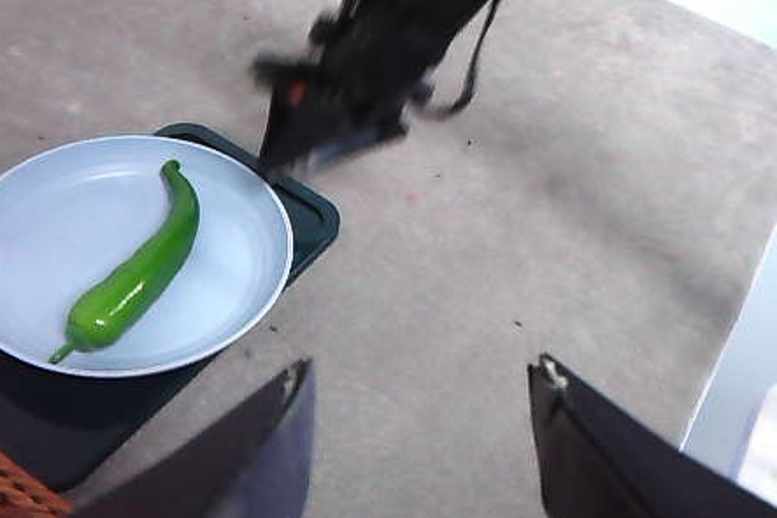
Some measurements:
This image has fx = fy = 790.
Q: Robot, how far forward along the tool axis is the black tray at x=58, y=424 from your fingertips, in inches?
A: Roughly 10.1 in.
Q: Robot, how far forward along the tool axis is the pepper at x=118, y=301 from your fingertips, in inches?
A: Roughly 12.4 in.
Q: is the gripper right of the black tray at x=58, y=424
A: Yes
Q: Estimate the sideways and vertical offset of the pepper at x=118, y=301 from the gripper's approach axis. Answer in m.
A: Go 0.183 m left and 0.140 m down.
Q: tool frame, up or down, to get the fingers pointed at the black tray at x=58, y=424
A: Go down.
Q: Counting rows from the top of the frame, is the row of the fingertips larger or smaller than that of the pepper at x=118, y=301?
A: The row number is larger for the fingertips.
